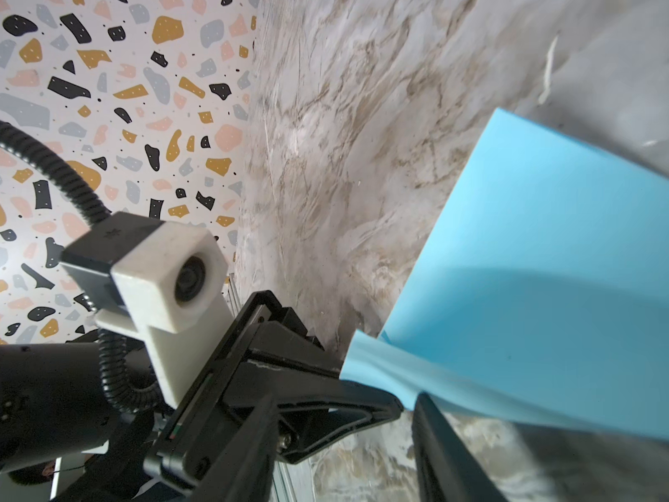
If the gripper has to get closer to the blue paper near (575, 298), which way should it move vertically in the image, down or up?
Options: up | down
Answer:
up
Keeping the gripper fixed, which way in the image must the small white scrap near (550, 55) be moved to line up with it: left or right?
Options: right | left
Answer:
left
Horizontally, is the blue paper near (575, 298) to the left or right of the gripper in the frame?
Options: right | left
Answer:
right
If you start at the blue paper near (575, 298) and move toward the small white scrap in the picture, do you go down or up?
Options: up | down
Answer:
up
